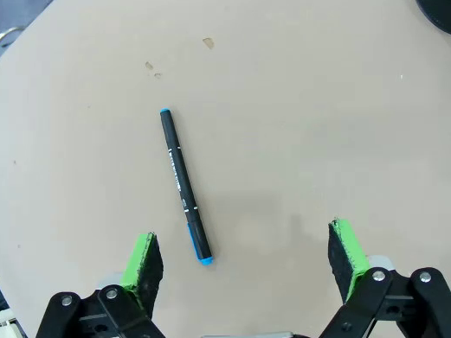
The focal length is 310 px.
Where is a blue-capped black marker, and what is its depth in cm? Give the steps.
Location: (196, 230)
Edge pixels: (162, 109), (206, 264)
Size in pixels = √((206 − 162)² + (264 − 109)²) = 161 px
Physical size ≈ 13.0 cm
Depth = focal length × physical size ÷ size in pixels = 310 × 13.0 ÷ 161 = 25.0 cm
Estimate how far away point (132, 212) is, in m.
0.26
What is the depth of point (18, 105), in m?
0.29
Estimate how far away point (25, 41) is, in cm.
30.4
